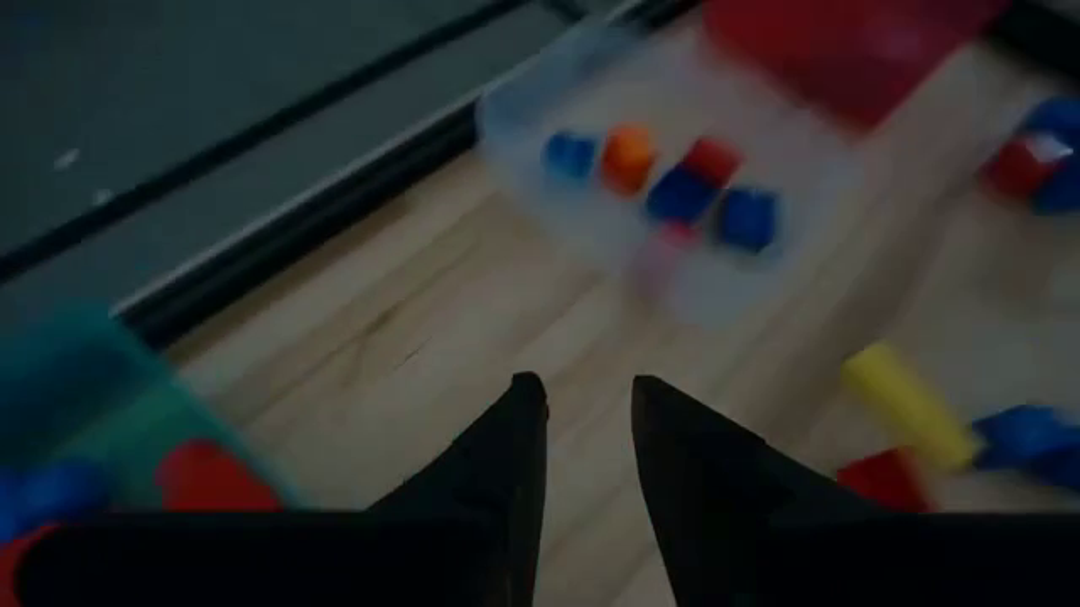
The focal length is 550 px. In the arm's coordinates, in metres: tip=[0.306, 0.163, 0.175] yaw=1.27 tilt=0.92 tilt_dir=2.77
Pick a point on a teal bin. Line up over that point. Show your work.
Teal bin: pixel (98, 407)
Where the gripper would land: (530, 548)
Gap right in the picture ≈ -0.214 m
Gap up in the picture ≈ 0.059 m
Picture right, in the arm's axes = (cos(yaw), sin(yaw)) = (cos(1.27), sin(1.27)) = (0.296, 0.955)
Picture up, in the arm's axes = (-sin(yaw), cos(yaw)) = (-0.955, 0.296)
Move = gap right * picture right + gap up * picture up = -0.214 * (0.296, 0.955) + 0.059 * (-0.955, 0.296) = (-0.120, -0.187) m
Goal = tip + move = (0.306, 0.163) + (-0.120, -0.187) = (0.186, -0.024) m
Distance to move = sqrt((-0.120)^2 + (-0.187)^2) = 0.222 m
Lined up to begin with (within 0.02 m)? 0.222 >= 0.02, so no
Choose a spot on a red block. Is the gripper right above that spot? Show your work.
Red block: pixel (1030, 159)
Where the gripper would land: (530, 548)
Gap right in the picture ≈ 0.339 m
Gap up in the picture ≈ 0.246 m
Picture right, in the arm's axes = (cos(yaw), sin(yaw)) = (cos(1.27), sin(1.27)) = (0.296, 0.955)
Picture up, in the arm's axes = (-sin(yaw), cos(yaw)) = (-0.955, 0.296)
Move = gap right * picture right + gap up * picture up = 0.339 * (0.296, 0.955) + 0.246 * (-0.955, 0.296) = (-0.135, 0.397) m
Goal = tip + move = (0.306, 0.163) + (-0.135, 0.397) = (0.171, 0.560) m
Distance to move = sqrt((-0.135)^2 + 0.397^2) = 0.419 m
Lined up (within 0.02 m)? 0.419 >= 0.02, so no
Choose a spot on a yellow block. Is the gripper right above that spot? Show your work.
Yellow block: pixel (883, 380)
Where the gripper would land: (530, 548)
Gap right in the picture ≈ 0.193 m
Gap up in the picture ≈ 0.085 m
Picture right, in the arm's axes = (cos(yaw), sin(yaw)) = (cos(1.27), sin(1.27)) = (0.296, 0.955)
Picture up, in the arm's axes = (-sin(yaw), cos(yaw)) = (-0.955, 0.296)
Move = gap right * picture right + gap up * picture up = 0.193 * (0.296, 0.955) + 0.085 * (-0.955, 0.296) = (-0.024, 0.209) m
Goal = tip + move = (0.306, 0.163) + (-0.024, 0.209) = (0.282, 0.372) m
Distance to move = sqrt((-0.024)^2 + 0.209^2) = 0.210 m
Lined up (within 0.02 m)? 0.210 >= 0.02, so no
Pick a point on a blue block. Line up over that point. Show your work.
Blue block: pixel (684, 193)
Where the gripper would land: (530, 548)
Gap right in the picture ≈ 0.090 m
Gap up in the picture ≈ 0.200 m
Picture right, in the arm's axes = (cos(yaw), sin(yaw)) = (cos(1.27), sin(1.27)) = (0.296, 0.955)
Picture up, in the arm's axes = (-sin(yaw), cos(yaw)) = (-0.955, 0.296)
Move = gap right * picture right + gap up * picture up = 0.090 * (0.296, 0.955) + 0.200 * (-0.955, 0.296) = (-0.164, 0.145) m
Goal = tip + move = (0.306, 0.163) + (-0.164, 0.145) = (0.142, 0.308) m
Distance to move = sqrt((-0.164)^2 + 0.145^2) = 0.219 m
Lined up to begin with (within 0.02 m)? 0.219 >= 0.02, so no
